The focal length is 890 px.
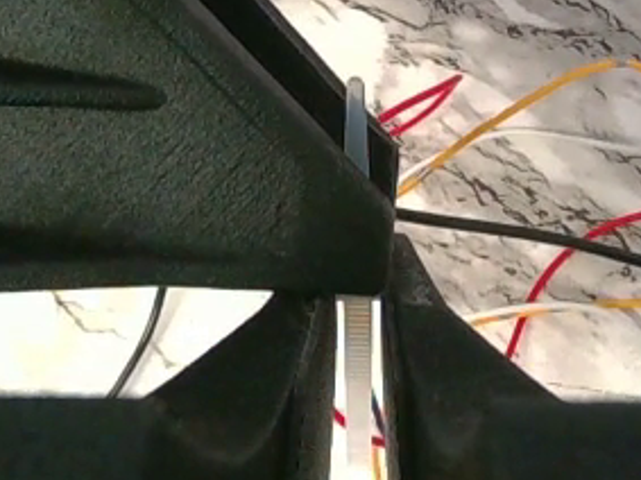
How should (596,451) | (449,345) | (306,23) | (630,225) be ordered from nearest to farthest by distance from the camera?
(596,451), (449,345), (630,225), (306,23)

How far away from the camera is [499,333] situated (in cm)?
23.5

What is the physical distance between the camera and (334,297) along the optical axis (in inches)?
4.73

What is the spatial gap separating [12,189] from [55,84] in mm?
15

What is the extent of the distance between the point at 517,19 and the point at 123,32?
165mm

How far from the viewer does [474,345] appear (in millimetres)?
97

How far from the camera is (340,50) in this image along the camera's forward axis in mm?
262

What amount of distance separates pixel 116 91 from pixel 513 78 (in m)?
0.160

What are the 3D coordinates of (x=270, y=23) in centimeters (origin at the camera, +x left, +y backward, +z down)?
(0.7, -12.7, -3.1)

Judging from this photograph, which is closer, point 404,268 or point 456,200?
point 404,268

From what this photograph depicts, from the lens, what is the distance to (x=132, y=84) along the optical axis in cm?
10.4

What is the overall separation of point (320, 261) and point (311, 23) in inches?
6.55

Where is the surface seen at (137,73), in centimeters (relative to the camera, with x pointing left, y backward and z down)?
(2.1, -10.4, -2.0)

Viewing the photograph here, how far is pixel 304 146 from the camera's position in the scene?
4.27 inches

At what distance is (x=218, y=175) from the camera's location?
109mm

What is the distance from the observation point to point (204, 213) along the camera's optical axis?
111 mm

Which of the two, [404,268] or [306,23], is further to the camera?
[306,23]

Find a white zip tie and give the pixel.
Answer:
(356, 134)
